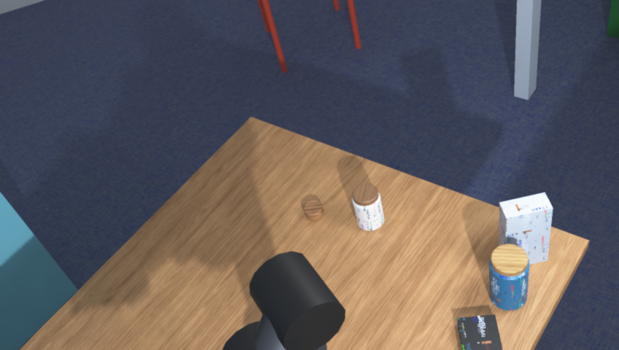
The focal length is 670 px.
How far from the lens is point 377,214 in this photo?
151.2 centimetres

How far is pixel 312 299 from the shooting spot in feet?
2.907

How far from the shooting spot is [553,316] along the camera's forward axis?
2112 mm

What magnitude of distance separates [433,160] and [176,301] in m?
1.441

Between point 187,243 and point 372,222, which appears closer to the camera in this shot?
point 372,222

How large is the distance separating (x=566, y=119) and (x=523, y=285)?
1590 mm

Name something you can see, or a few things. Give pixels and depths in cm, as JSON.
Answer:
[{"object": "box", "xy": [527, 225], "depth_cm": 130.9}, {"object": "jar", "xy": [368, 206], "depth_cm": 148.6}, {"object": "cylinder", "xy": [314, 211], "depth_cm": 159.2}]

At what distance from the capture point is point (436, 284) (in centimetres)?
141.7

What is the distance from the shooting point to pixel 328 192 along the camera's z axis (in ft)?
5.436

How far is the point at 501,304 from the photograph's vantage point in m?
1.327

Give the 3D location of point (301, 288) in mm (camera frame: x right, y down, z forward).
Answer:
(-11, 153, 901)

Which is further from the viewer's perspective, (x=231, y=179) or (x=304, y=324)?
(x=231, y=179)

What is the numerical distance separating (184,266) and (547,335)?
1.179 m

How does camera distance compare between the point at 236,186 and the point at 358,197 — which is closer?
the point at 358,197

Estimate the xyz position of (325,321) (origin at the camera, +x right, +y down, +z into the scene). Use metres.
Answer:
(0.022, 0.201, 0.913)

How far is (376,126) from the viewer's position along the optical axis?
286.7 centimetres

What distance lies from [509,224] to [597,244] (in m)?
1.131

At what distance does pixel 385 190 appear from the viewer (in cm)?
162.4
